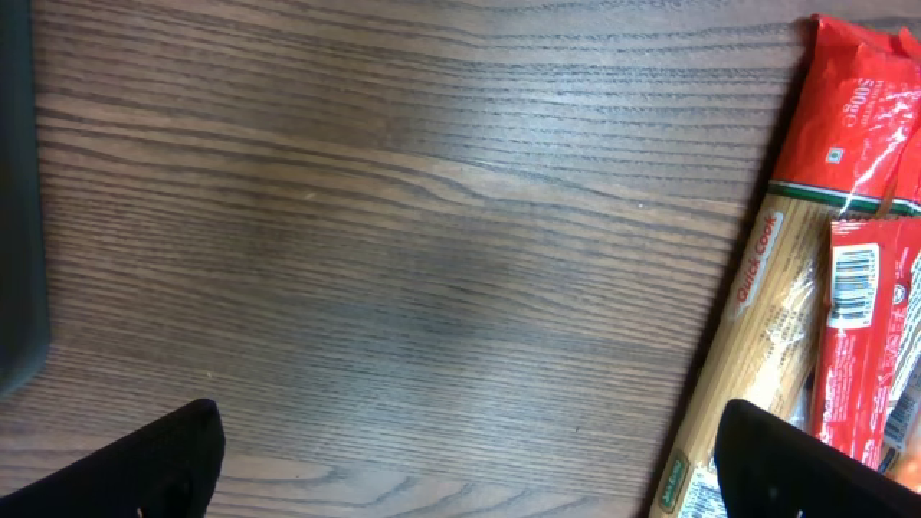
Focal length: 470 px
Any idea how wide the barcode at (855,259) is, in cm?
Answer:
about 1.7 centimeters
how long is the barcode at (855,259) actually, not in the image
Measure in cm.
Answer:
about 3.2 centimeters
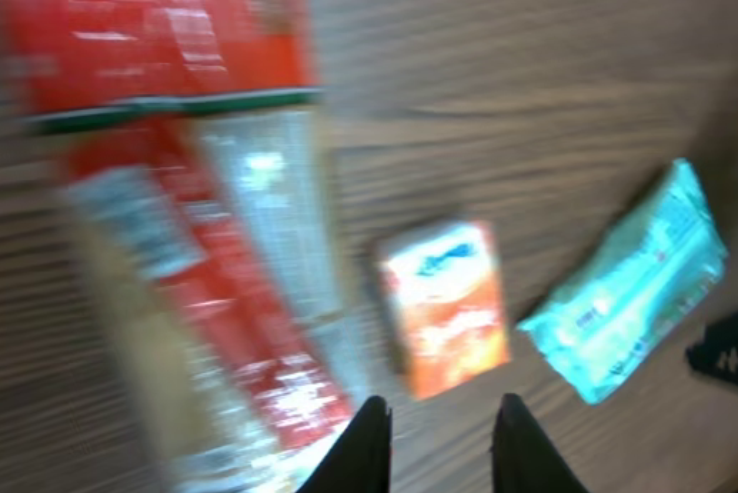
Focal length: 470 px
how long is the teal packet at (607,316) actually, not in the image
Measure in cm.
Answer:
about 12.6 centimeters
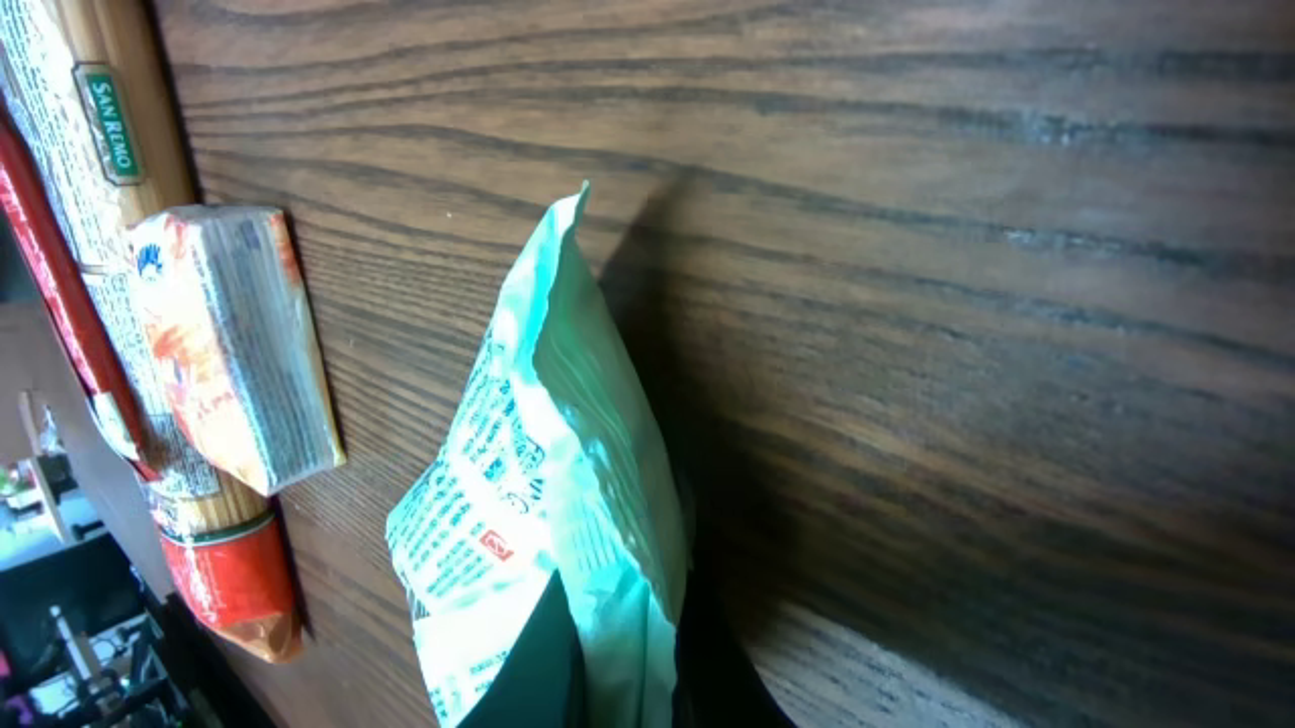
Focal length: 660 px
how long is the small orange-and-white tissue pack at (223,306) actually, not in the image
Measure in cm.
Answer:
about 7.6 centimeters
